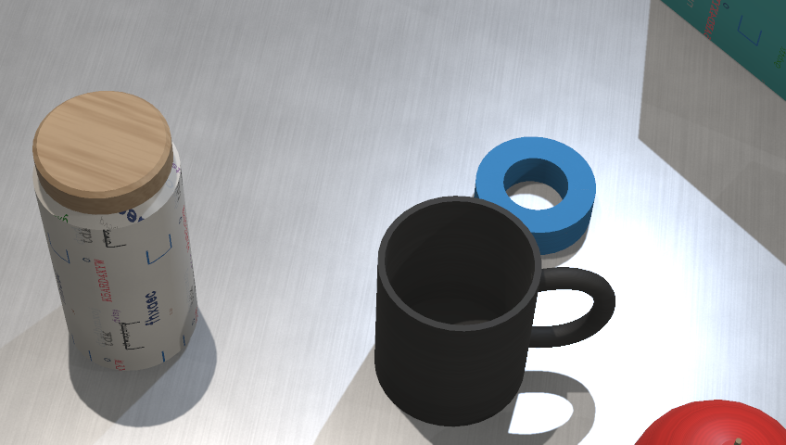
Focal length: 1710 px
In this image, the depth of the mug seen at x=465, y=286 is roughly 808 mm.
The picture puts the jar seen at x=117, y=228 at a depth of 698 mm.
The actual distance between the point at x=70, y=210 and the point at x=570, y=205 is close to 256 mm.
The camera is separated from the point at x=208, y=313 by 814 mm.
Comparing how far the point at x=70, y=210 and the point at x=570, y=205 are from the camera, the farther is the point at x=570, y=205.
